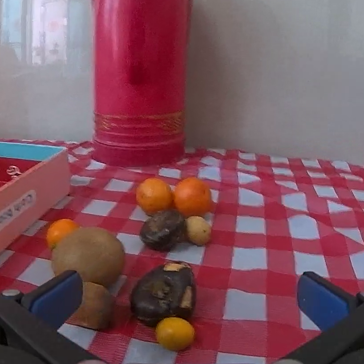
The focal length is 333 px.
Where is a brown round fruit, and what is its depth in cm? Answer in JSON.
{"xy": [89, 257], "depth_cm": 20.1}
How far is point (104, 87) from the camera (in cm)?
41.6
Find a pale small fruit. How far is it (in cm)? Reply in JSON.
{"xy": [198, 230], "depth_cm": 27.1}
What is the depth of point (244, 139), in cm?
54.6
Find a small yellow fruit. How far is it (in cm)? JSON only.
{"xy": [175, 333], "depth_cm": 17.0}
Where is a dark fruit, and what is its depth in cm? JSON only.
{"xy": [165, 292], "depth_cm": 19.0}
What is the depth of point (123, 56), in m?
0.39
